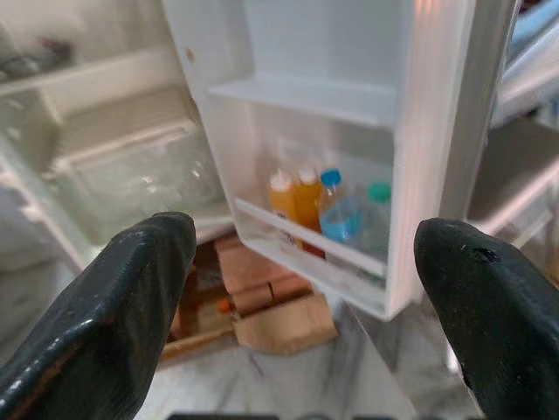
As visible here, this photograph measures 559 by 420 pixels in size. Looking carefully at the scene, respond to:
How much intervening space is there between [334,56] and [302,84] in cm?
6.4

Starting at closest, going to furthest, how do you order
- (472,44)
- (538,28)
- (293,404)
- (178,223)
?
(178,223)
(472,44)
(538,28)
(293,404)

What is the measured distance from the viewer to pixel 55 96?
2.901 feet

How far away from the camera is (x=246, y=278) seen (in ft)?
2.836

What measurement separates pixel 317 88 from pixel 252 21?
144 mm

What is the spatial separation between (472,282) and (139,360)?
0.226ft

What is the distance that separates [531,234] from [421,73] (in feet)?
2.581

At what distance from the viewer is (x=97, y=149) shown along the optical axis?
2.436 feet

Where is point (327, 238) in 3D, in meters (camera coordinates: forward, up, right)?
(0.570, -0.048, 0.073)

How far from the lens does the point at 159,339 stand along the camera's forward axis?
0.251ft

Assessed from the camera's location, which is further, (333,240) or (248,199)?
(248,199)

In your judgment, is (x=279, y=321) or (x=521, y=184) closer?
(x=521, y=184)

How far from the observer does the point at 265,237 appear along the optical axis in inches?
28.17

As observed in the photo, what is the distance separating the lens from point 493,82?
0.350 meters

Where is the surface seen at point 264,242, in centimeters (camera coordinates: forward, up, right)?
(72.8, -7.0, -3.7)

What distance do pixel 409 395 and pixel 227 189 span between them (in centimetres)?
61.2

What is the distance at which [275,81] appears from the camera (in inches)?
20.45

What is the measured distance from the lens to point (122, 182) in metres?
0.808

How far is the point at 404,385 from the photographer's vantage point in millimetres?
801

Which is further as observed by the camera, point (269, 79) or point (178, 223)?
point (269, 79)

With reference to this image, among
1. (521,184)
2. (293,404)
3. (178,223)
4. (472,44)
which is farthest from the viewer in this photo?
(293,404)

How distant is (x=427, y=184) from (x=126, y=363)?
0.393 meters

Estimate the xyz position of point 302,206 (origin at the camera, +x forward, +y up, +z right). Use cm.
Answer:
(59.6, 0.4, 3.5)
